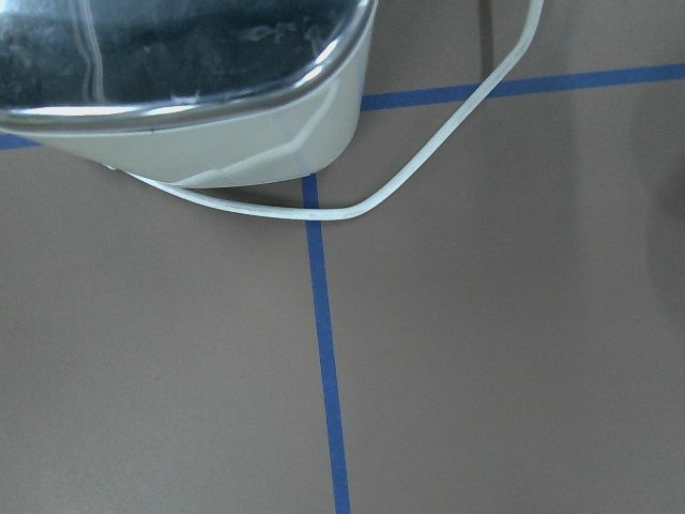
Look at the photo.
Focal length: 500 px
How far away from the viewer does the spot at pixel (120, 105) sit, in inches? 5.9 in.
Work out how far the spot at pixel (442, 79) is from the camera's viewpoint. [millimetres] 325 mm.
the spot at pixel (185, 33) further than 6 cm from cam Yes.
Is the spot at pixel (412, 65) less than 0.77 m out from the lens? Yes.
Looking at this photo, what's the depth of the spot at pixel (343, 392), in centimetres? 33.2 cm.
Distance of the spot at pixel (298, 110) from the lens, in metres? 0.167 m.
